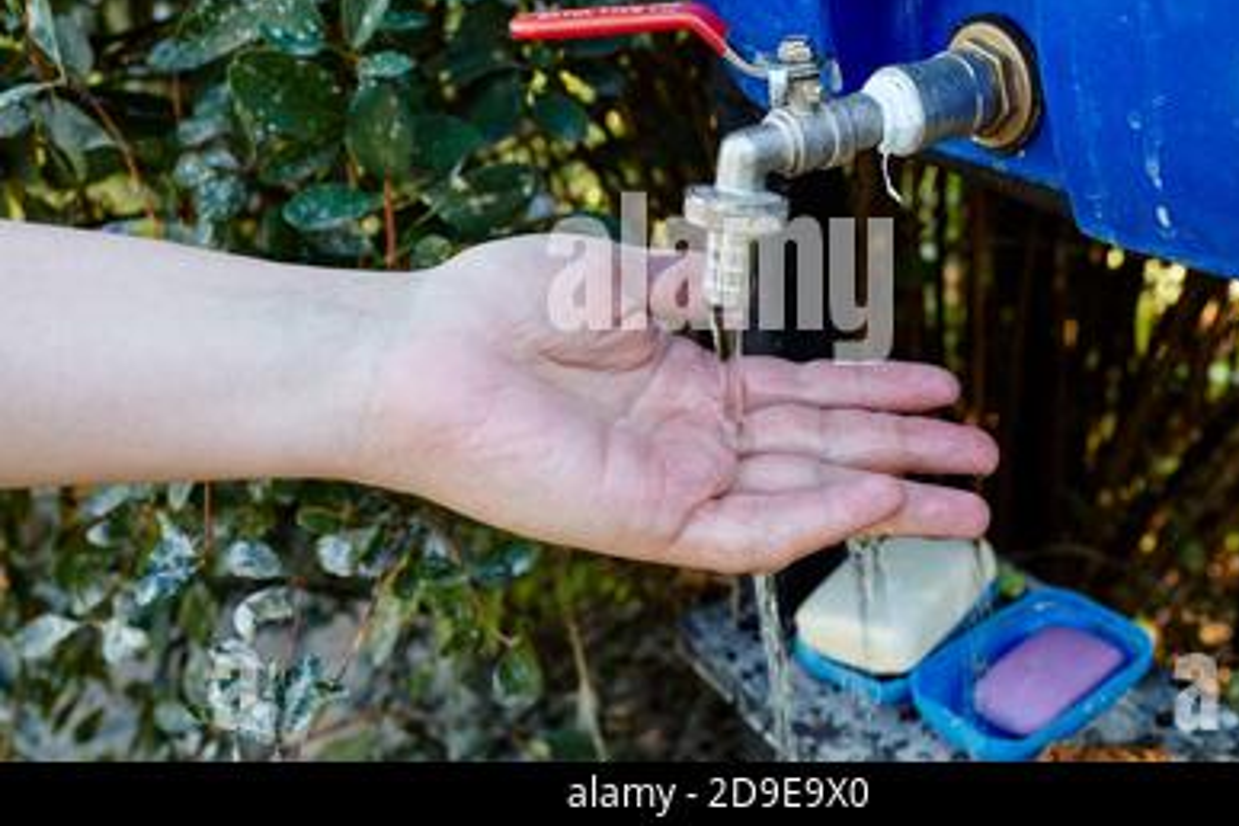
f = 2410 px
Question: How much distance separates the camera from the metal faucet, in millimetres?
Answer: 679

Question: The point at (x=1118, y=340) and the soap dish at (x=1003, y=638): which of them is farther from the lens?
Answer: point at (x=1118, y=340)

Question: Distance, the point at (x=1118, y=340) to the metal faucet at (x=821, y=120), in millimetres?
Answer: 447

